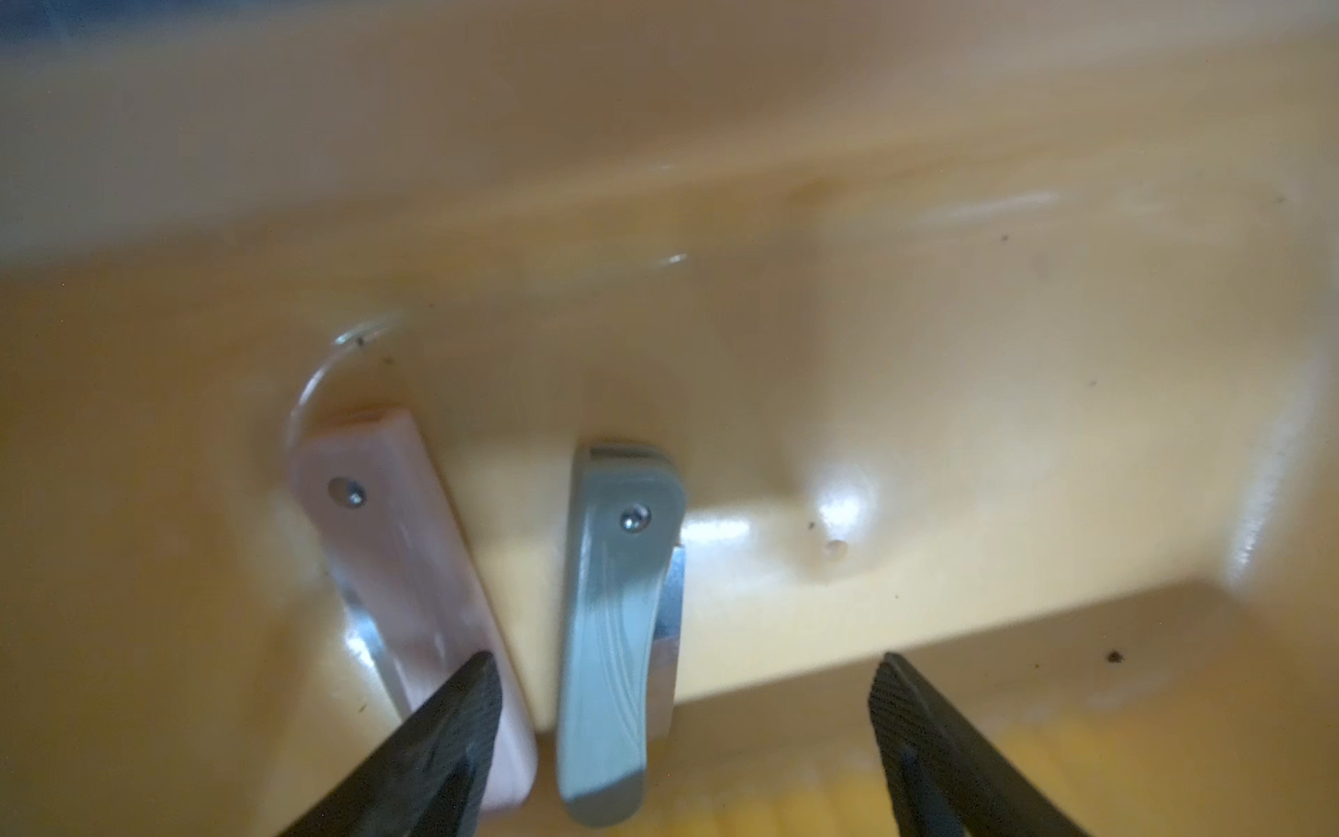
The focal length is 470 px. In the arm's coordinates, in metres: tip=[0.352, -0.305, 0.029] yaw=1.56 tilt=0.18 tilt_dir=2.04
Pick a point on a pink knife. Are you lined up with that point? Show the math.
Pink knife: pixel (406, 550)
Spot straight below the gripper: (672, 645)
Error right in the image ≈ -0.047 m
Error up in the image ≈ 0.031 m
Image right, in the arm's axes = (cos(yaw), sin(yaw)) = (cos(1.56), sin(1.56)) = (0.011, 1.000)
Image up, in the arm's axes = (-sin(yaw), cos(yaw)) = (-1.000, 0.011)
Move = error right × image right + error up × image up = -0.047 × (0.011, 1.000) + 0.031 × (-1.000, 0.011) = (-0.032, -0.047) m
Target = tip + move = (0.352, -0.305) + (-0.032, -0.047) = (0.320, -0.352) m
Length of the move = √((-0.032)² + (-0.047)²) = 0.057 m
Lined up (within 0.02 m)? 0.057 ≥ 0.02, so no
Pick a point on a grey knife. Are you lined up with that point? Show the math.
Grey knife: pixel (611, 630)
Spot straight below the gripper: (672, 645)
Error right in the image ≈ -0.013 m
Error up in the image ≈ 0.010 m
Image right, in the arm's axes = (cos(yaw), sin(yaw)) = (cos(1.56), sin(1.56)) = (0.011, 1.000)
Image up, in the arm's axes = (-sin(yaw), cos(yaw)) = (-1.000, 0.011)
Move = error right × image right + error up × image up = -0.013 × (0.011, 1.000) + 0.010 × (-1.000, 0.011) = (-0.010, -0.013) m
Target = tip + move = (0.352, -0.305) + (-0.010, -0.013) = (0.342, -0.318) m
Length of the move = √((-0.010)² + (-0.013)²) = 0.016 m
Lined up (within 0.02 m)? 0.016 < 0.02, so yes
